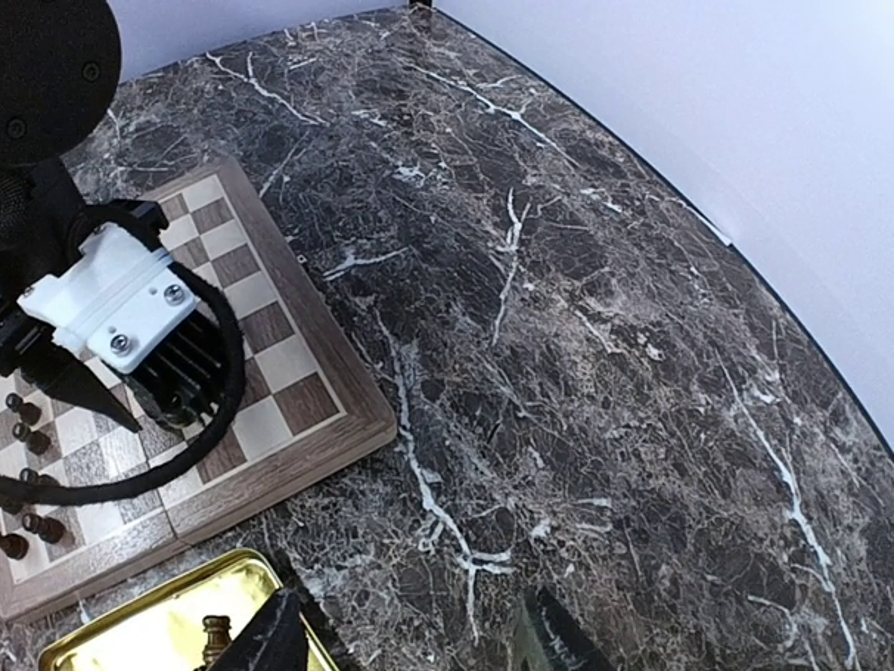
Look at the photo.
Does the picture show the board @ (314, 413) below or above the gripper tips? Above.
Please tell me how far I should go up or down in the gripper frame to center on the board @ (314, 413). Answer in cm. 6.5 down
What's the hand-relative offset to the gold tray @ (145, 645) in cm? 15.4 left, 16.6 down, 7.6 forward
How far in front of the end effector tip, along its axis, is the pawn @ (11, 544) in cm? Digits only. 8.9
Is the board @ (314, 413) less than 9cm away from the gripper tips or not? No.
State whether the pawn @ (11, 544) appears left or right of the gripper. left
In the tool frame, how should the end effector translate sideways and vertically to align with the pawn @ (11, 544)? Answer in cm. 23.8 left, 11.1 down
